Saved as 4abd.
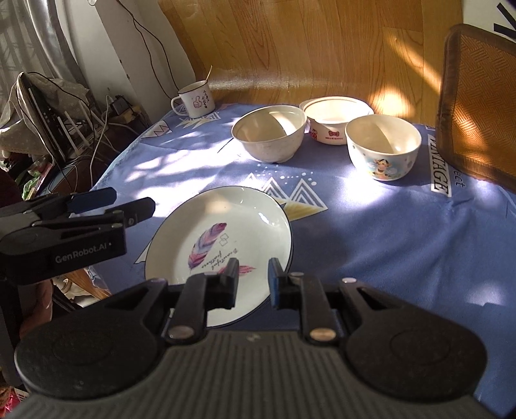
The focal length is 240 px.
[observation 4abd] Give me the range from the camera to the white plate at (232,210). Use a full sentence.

The camera depth at the white plate at (232,210) is 13 inches.

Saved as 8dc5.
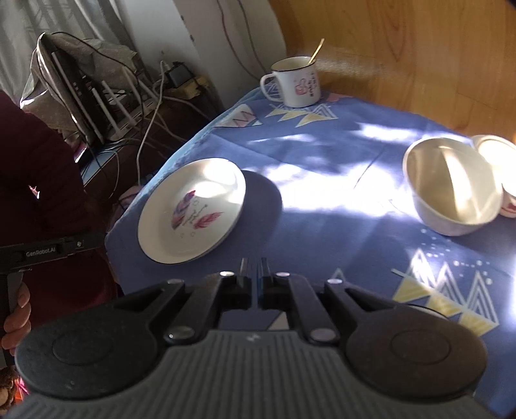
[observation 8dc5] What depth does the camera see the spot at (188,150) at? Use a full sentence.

Looking through the camera, the spot at (188,150) is about 18 inches away.

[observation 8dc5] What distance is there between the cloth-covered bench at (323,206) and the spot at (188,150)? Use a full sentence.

The straight-line distance between the cloth-covered bench at (323,206) and the spot at (188,150) is 12 inches.

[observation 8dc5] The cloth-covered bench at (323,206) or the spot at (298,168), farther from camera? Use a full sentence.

As for the cloth-covered bench at (323,206) and the spot at (298,168), the farther away is the spot at (298,168).

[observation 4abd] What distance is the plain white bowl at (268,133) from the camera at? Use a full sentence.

The depth of the plain white bowl at (268,133) is 17 inches.

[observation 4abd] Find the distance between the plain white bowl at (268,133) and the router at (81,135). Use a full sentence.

The router at (81,135) lies at a distance from the plain white bowl at (268,133) of about 27 inches.

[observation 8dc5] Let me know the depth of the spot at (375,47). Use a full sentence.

The z-distance from the camera to the spot at (375,47) is 14 inches.

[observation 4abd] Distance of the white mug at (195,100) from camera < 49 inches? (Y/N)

Y.

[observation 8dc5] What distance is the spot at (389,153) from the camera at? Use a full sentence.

The spot at (389,153) appears at a camera distance of 12 inches.

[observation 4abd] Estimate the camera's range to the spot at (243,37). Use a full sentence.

The camera is separated from the spot at (243,37) by 21 inches.

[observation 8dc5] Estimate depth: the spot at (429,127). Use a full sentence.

The spot at (429,127) lies at roughly 13 inches from the camera.

